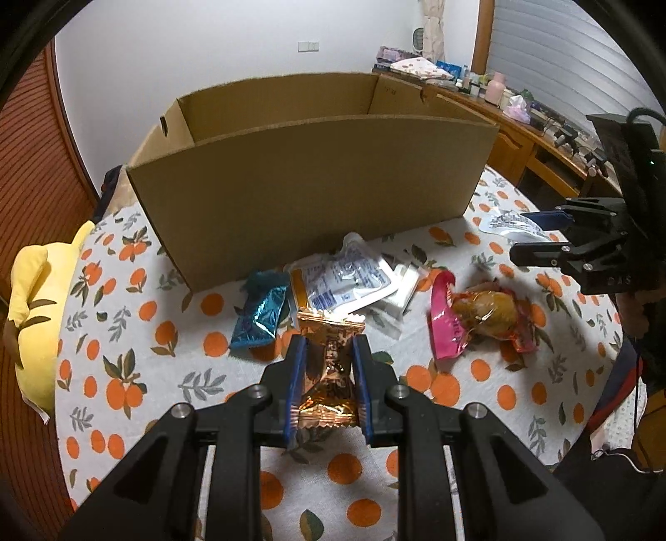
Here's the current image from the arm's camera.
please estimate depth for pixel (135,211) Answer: 26.7 cm
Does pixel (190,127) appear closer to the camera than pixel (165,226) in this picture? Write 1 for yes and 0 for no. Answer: 0
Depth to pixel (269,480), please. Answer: 11.4 cm
